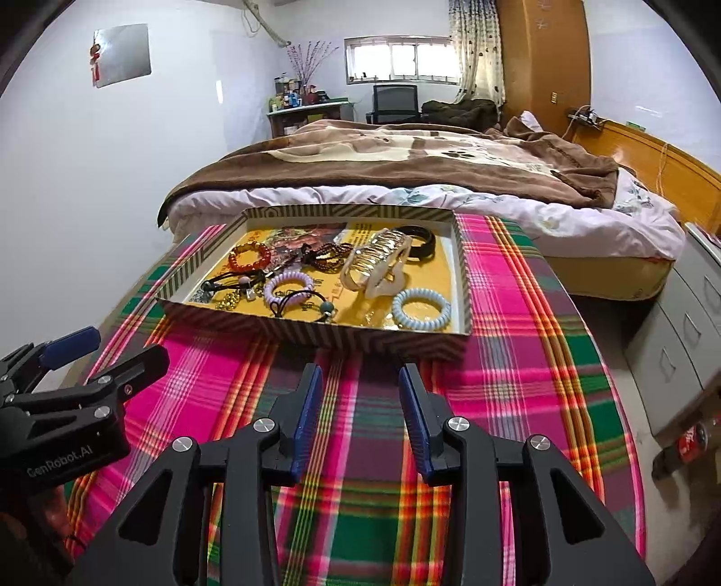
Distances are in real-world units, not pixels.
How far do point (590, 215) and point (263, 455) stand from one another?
0.890 meters

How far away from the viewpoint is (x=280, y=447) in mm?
73

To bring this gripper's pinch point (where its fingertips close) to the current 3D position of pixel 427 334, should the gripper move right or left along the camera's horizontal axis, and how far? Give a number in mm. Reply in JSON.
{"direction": "right", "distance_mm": 48}

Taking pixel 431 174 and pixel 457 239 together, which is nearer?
pixel 457 239

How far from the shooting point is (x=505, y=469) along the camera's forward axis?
0.208ft

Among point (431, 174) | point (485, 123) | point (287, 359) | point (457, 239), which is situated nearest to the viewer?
point (287, 359)

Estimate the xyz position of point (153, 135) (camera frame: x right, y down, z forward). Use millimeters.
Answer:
(-1139, -933, 1010)

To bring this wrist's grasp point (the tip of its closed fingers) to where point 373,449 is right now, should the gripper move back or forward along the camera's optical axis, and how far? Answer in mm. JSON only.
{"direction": "forward", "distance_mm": 37}

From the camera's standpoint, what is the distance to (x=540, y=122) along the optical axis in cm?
135.6

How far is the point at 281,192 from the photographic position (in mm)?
688

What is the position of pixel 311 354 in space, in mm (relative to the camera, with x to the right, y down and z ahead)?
(-40, 44, 231)

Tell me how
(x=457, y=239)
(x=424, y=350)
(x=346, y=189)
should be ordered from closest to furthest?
(x=424, y=350) < (x=457, y=239) < (x=346, y=189)

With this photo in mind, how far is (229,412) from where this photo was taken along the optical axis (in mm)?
190

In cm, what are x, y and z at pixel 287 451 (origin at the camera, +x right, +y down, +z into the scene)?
(-2.1, 4.4, 7.2)

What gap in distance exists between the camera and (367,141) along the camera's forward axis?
3.374 feet

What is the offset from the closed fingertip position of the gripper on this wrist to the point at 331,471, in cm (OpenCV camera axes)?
(-1.9, 7.3, 2.6)

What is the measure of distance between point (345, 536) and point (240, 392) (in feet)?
0.450

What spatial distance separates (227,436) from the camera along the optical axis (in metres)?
0.174

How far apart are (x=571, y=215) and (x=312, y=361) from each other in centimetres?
75.6

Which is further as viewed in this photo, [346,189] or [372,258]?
[346,189]

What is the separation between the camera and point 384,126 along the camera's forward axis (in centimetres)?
163.2

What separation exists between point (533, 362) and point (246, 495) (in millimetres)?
234

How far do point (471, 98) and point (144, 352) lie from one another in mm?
2923

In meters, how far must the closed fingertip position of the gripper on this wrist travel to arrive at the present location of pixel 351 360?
0.095

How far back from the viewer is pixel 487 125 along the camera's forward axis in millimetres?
1878

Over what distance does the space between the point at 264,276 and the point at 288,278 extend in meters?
0.030

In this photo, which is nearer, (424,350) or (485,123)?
(424,350)
